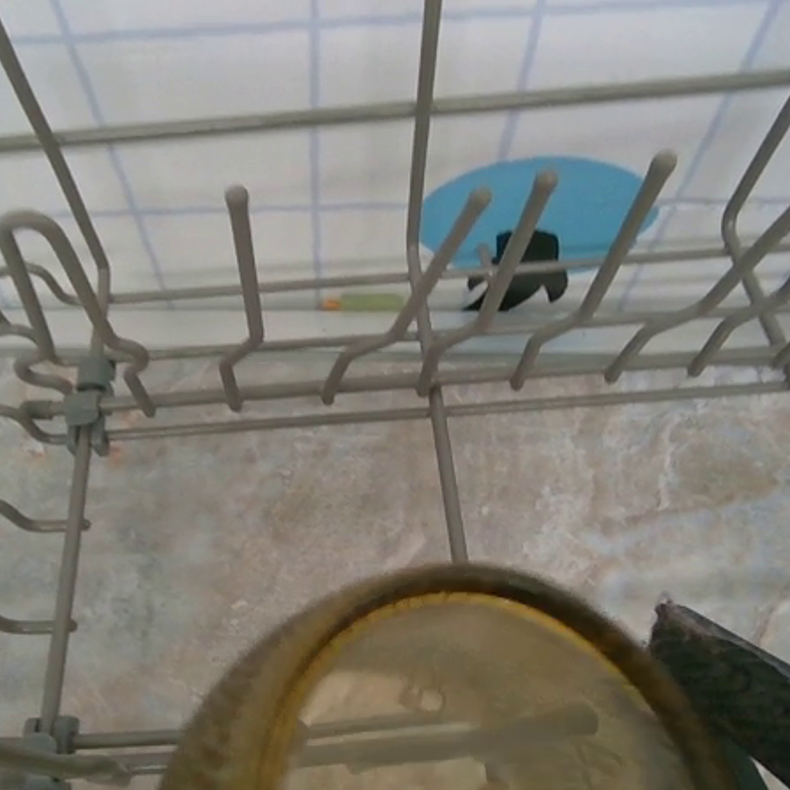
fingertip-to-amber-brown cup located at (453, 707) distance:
2 centimetres
